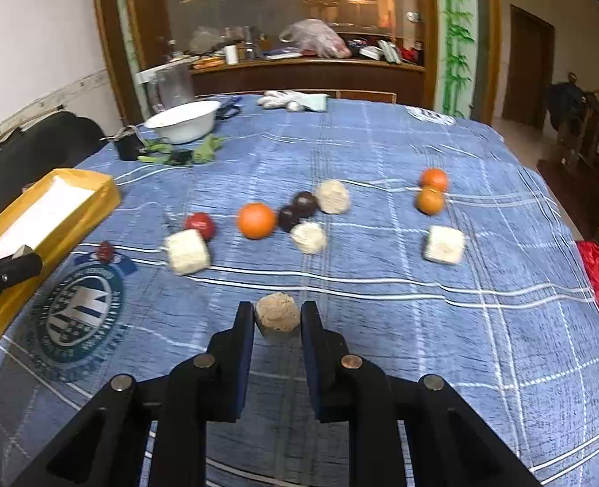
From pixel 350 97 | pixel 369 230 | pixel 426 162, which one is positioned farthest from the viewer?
pixel 350 97

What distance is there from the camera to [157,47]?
3.089 ft

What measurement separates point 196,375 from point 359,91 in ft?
3.213

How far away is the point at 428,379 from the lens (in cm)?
6.5

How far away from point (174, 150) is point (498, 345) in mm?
470

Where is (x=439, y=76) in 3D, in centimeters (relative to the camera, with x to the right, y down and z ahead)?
(57.2, -65.1, 82.6)

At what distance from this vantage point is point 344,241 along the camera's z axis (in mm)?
251

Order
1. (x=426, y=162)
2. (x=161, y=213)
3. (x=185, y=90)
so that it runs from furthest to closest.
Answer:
(x=185, y=90)
(x=426, y=162)
(x=161, y=213)

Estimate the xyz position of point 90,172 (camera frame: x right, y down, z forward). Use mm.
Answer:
(-320, -112, 319)

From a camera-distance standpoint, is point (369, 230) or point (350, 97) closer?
point (369, 230)

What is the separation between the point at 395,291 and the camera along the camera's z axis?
20.6 centimetres

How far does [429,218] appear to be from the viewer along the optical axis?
27.1 centimetres

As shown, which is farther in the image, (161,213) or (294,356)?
(161,213)

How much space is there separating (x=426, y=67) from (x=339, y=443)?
1019 millimetres

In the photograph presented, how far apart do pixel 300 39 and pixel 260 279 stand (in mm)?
1006

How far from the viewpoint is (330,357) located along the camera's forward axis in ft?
0.259

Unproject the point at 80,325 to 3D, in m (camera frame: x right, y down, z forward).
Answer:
(-0.197, 0.076, 0.180)

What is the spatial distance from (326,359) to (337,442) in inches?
3.69

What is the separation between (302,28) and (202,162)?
30.69 inches

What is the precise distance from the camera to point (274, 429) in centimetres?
13.4

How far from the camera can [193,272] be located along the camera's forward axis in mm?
224

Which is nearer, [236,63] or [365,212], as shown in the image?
[365,212]

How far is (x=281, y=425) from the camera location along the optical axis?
13.5cm
